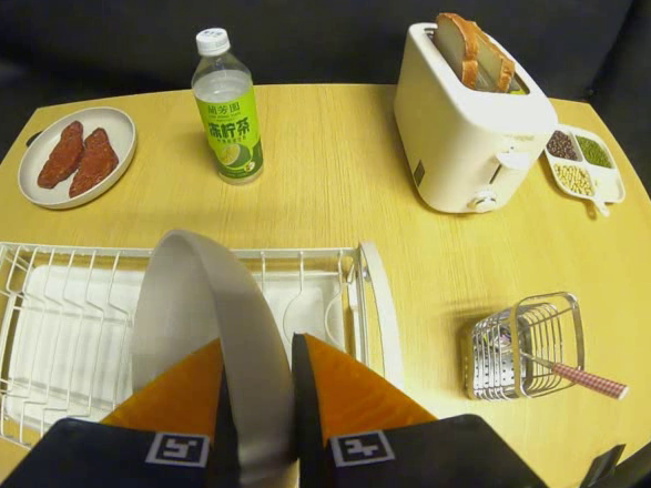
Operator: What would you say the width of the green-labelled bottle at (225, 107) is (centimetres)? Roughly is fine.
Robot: Approximately 6 centimetres.
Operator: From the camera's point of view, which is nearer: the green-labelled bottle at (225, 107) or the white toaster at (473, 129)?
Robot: The white toaster, it seems.
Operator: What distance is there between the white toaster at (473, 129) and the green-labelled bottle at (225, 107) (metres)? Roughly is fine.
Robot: It's about 0.24 metres.
